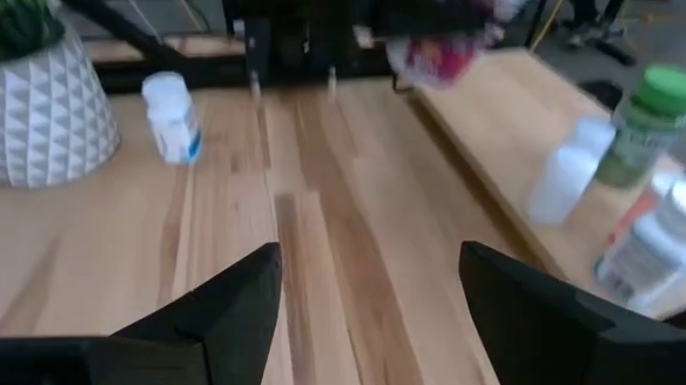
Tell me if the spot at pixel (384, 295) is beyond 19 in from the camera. no
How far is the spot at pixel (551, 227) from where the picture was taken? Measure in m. 0.310 m
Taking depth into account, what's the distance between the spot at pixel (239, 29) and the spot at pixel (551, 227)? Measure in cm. 56.0 cm
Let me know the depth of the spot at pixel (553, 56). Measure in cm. 259.4 cm
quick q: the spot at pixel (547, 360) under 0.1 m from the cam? yes
